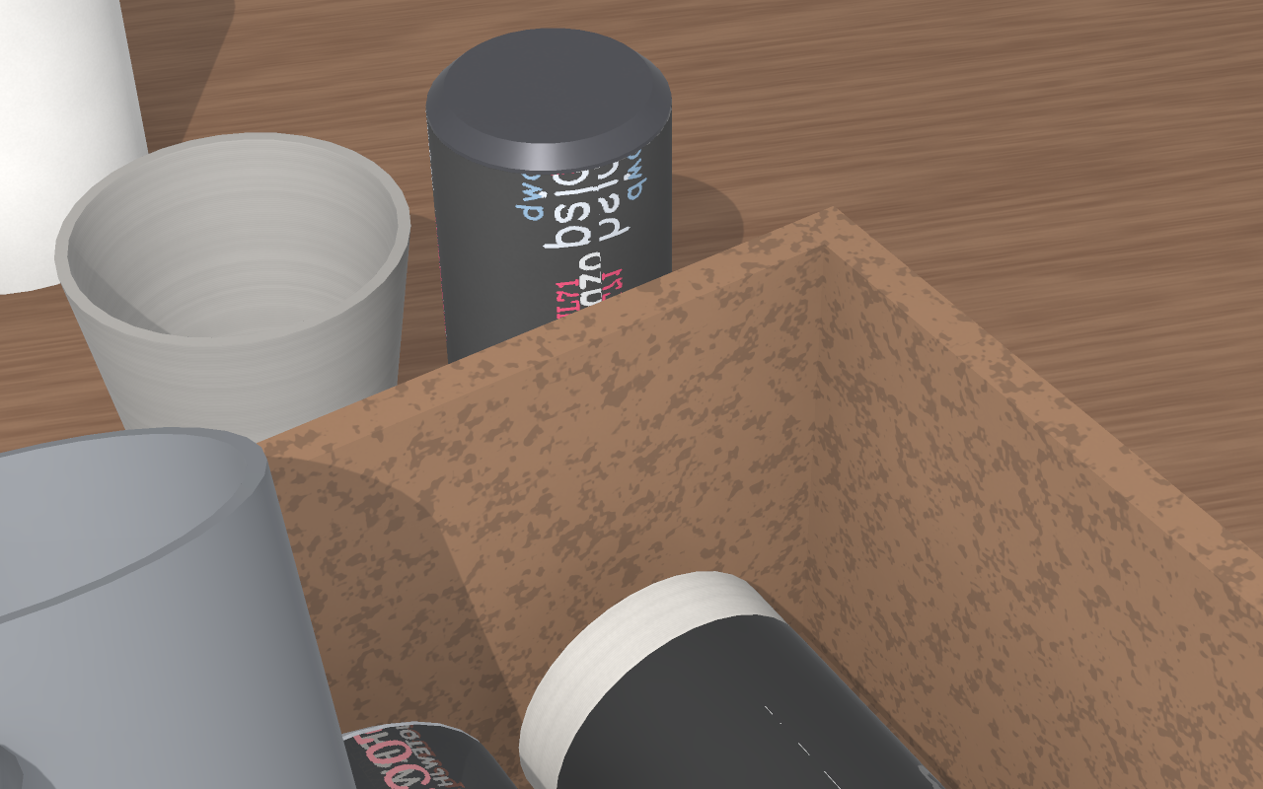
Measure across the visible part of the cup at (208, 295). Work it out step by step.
True size ≈ 8.0 cm
Opposite edges: (88, 345), (408, 213)
Apparent size = √((408 − 88)² + (345 − 213)²) = 346 px
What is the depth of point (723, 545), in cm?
49.2
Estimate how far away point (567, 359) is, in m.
0.429
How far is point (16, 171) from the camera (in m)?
0.611
